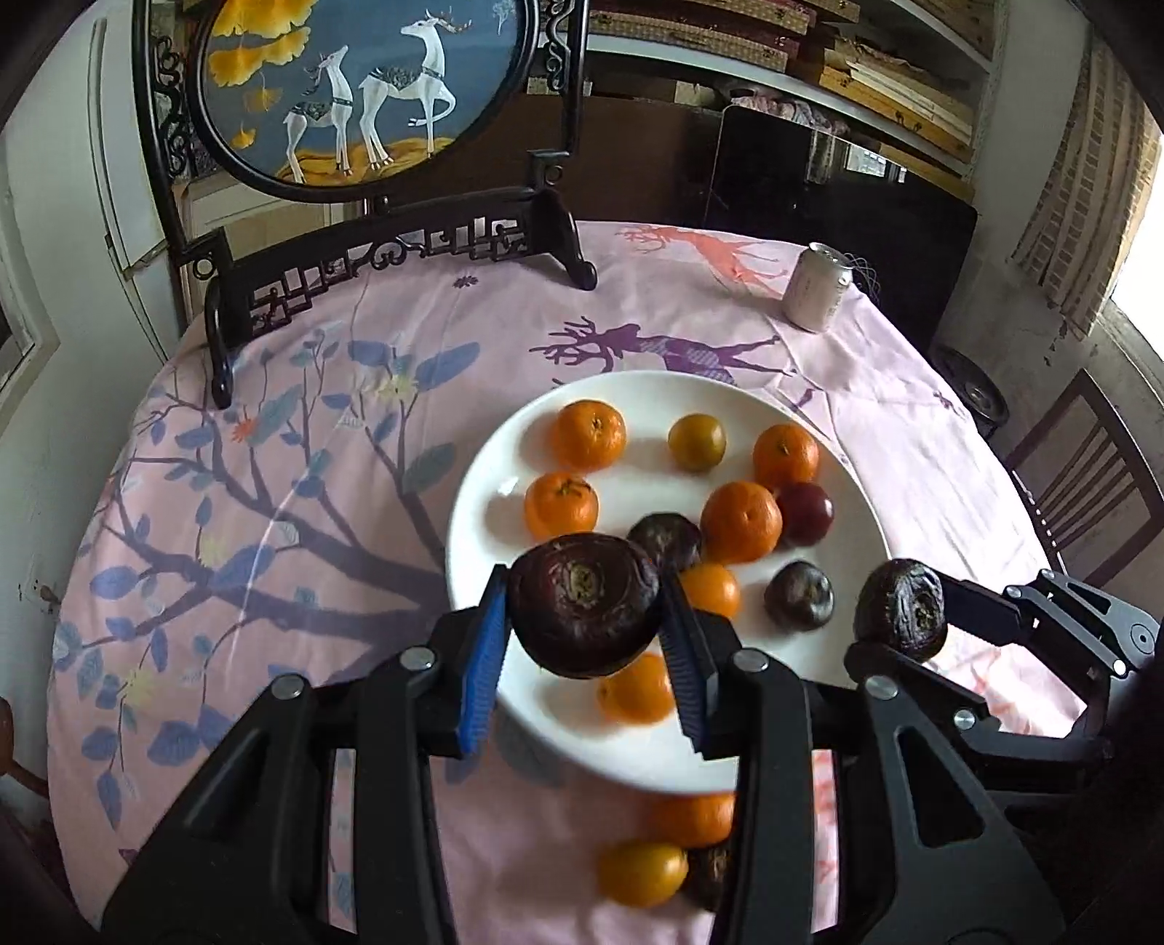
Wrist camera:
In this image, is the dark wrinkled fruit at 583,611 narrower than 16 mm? no
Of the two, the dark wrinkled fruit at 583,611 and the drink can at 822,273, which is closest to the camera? dark wrinkled fruit
